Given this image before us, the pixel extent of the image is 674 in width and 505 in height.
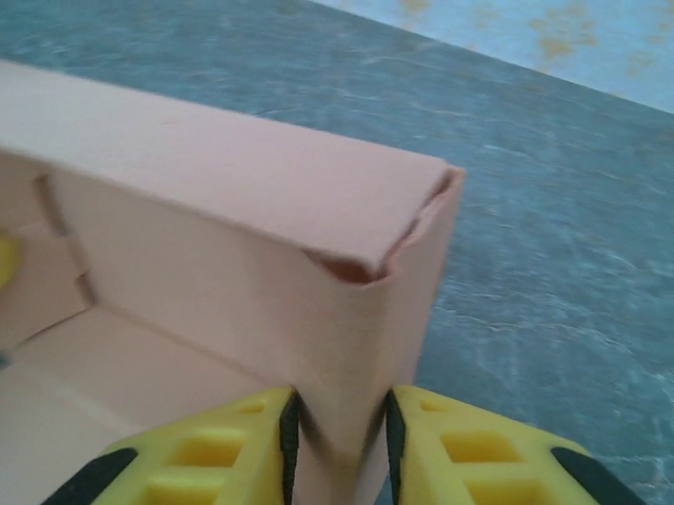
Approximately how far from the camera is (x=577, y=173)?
30.2cm

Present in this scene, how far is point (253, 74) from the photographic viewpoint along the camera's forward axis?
13.02 inches

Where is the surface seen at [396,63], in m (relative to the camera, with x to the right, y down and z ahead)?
(0.050, -0.168, 0.370)

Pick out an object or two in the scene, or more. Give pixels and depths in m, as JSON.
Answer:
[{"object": "paper box", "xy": [211, 168], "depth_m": 0.092}]

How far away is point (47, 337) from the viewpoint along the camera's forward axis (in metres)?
0.173

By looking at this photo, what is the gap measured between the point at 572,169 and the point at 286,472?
0.307 metres

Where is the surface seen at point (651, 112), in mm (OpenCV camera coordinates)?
(286, -126, 376)

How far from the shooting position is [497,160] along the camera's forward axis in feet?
0.982

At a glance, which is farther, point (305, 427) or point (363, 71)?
point (363, 71)

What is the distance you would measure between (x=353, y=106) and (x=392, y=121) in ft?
0.108

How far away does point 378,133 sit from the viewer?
30.1 centimetres

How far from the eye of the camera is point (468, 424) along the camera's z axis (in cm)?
7.0

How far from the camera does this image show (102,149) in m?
0.100

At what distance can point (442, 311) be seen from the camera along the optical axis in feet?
0.697

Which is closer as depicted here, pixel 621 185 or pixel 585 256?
pixel 585 256

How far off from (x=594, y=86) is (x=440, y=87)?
0.162 m

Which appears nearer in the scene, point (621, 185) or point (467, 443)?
point (467, 443)

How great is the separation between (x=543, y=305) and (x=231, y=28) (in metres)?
0.347
